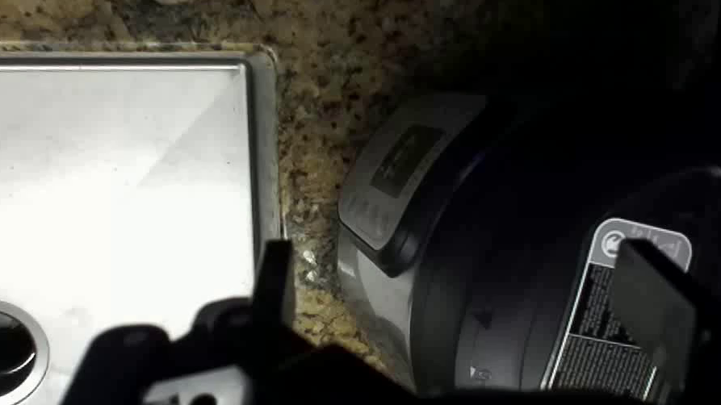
Input: Compute the norm of the vector from the printed label at (605,363) to the spot at pixel (676,232). Reply in plain English.
Output: Measured point to point, the printed label at (605,363) and the spot at pixel (676,232) are 0.062 m apart.
Input: Would you say the spot at pixel (373,20) is behind the spot at pixel (676,232), depth-wise, from the camera's view? Write 1 for yes and 0 for no.
Output: 1
Input: Would you say the spot at pixel (355,345) or the printed label at (605,363) is farther from the camera? Reply in plain English.
Output: Measured from the camera, the farther of the spot at pixel (355,345) and the printed label at (605,363) is the spot at pixel (355,345).
